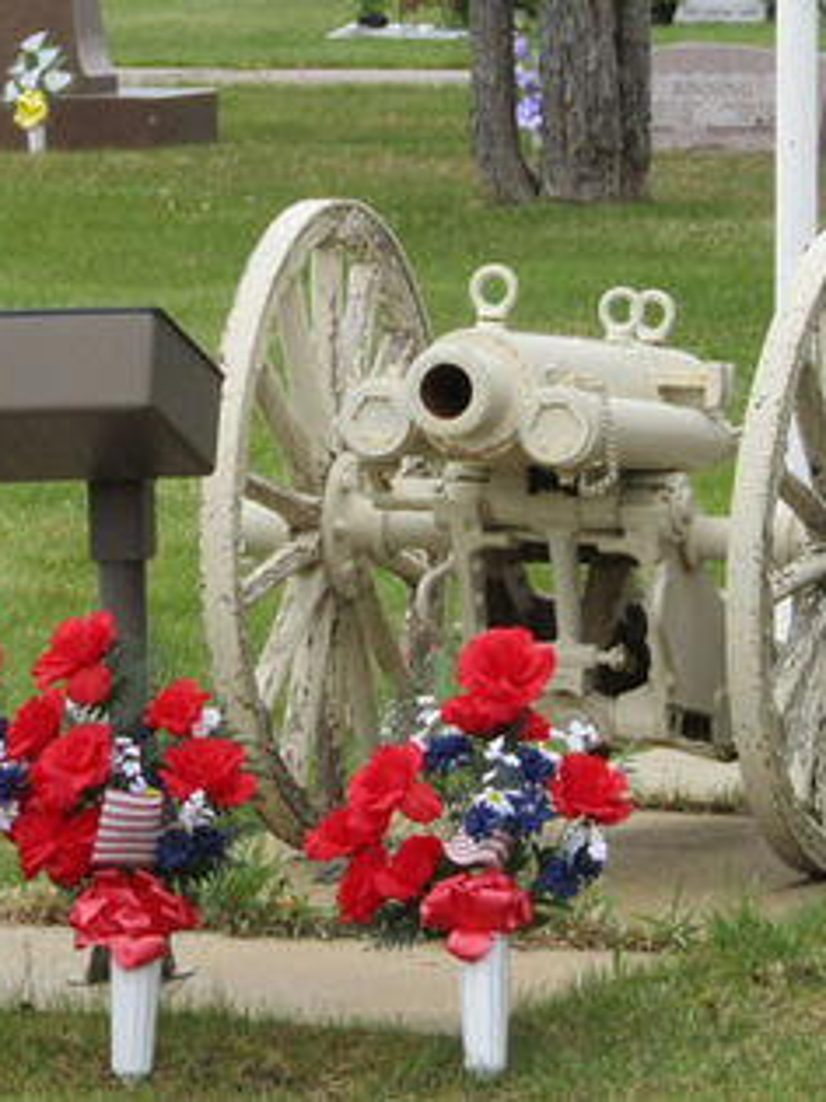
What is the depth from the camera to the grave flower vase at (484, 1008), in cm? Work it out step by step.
Edges: (494, 942), (494, 1077)
Actual span across the line of sight: about 20.9 cm
Span in pixels = 1077 - 942 = 135 px
Focal length: about 6230 px
Distance from the camera = focal length * actual span / span in pixels = 6230 * 20.9 / 135 = 964.5 cm
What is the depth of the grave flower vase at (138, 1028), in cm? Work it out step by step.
Edges: (135, 968), (135, 1082)
Actual span across the line of sight: about 17.7 cm
Span in pixels = 1082 - 968 = 114 px
Distance from the camera = focal length * actual span / span in pixels = 6230 * 17.7 / 114 = 967.3 cm
